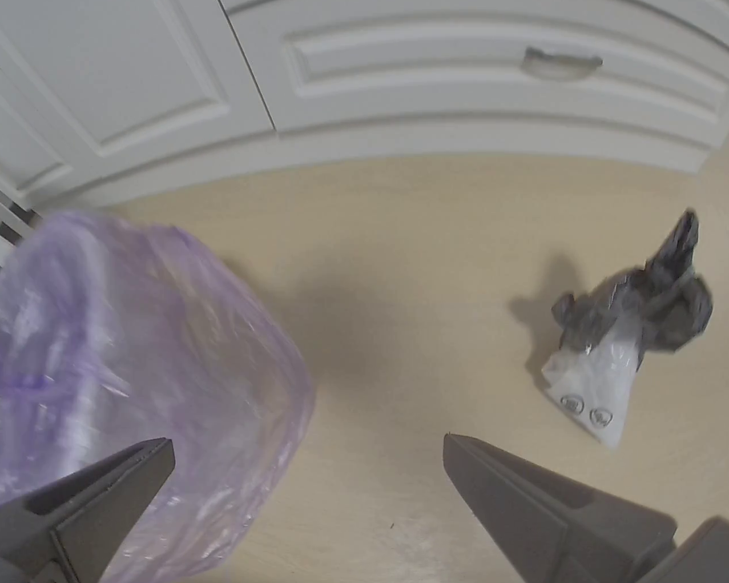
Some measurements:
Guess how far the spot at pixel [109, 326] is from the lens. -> 0.096 m.
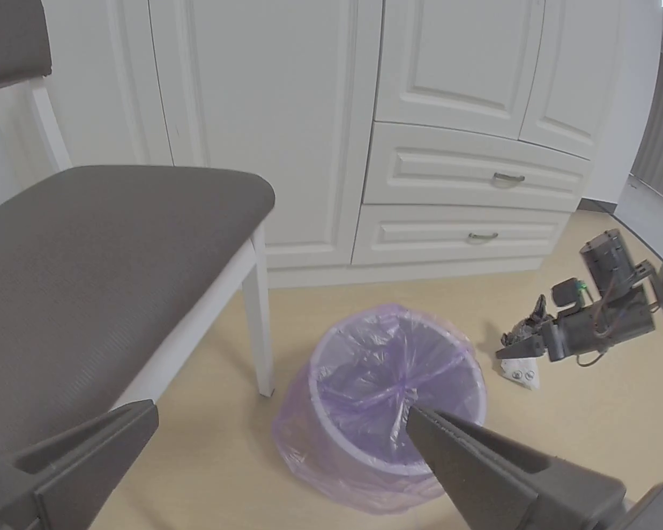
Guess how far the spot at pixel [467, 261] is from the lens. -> 0.853 m.
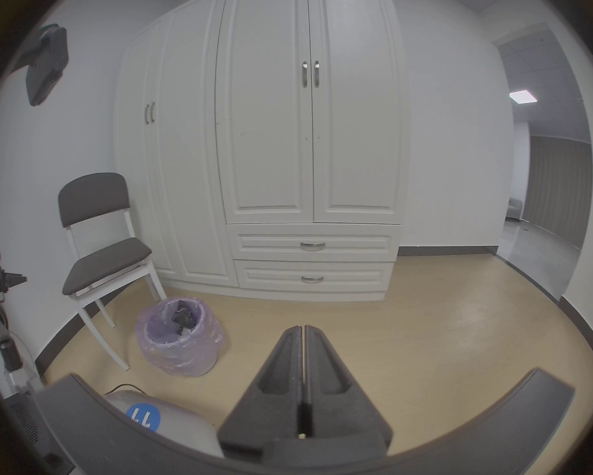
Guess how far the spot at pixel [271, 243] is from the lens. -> 0.761 m.
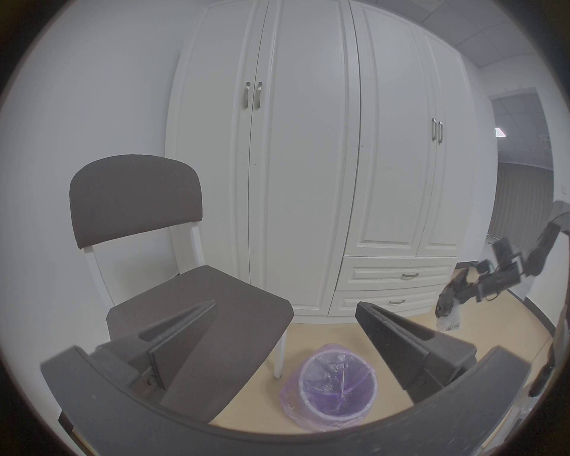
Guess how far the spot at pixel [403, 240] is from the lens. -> 0.591 m.
